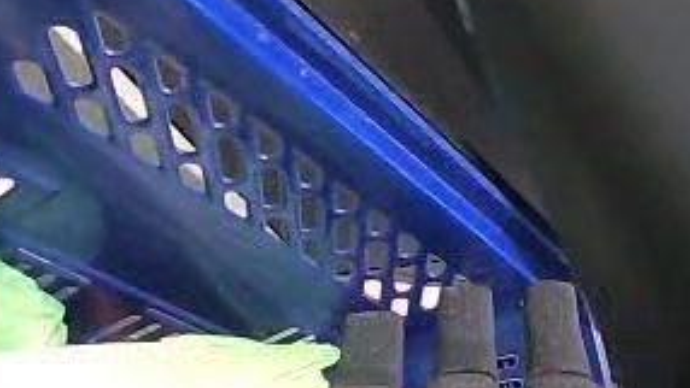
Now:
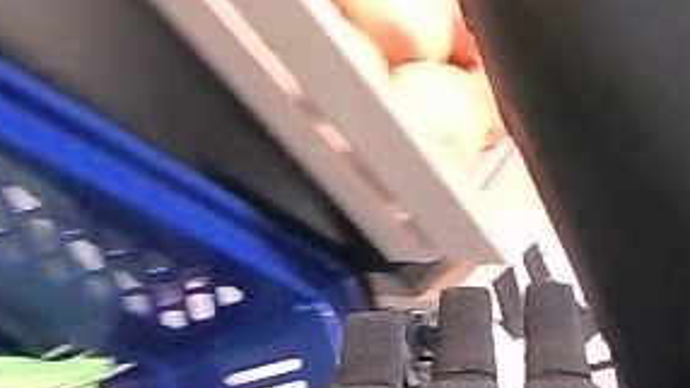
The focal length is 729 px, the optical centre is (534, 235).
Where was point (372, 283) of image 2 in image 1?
hidden
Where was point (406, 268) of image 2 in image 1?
hidden
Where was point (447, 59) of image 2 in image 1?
out of view
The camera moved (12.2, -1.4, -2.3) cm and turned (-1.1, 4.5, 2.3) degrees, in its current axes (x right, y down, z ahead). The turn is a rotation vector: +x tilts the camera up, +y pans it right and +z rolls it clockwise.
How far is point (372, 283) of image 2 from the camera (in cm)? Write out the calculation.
Same point in image 1: hidden, so can't triangulate
Depth ≈ 52.0 cm
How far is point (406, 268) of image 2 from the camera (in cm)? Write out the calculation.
Same point in image 1: hidden, so can't triangulate
Depth ≈ 50.5 cm
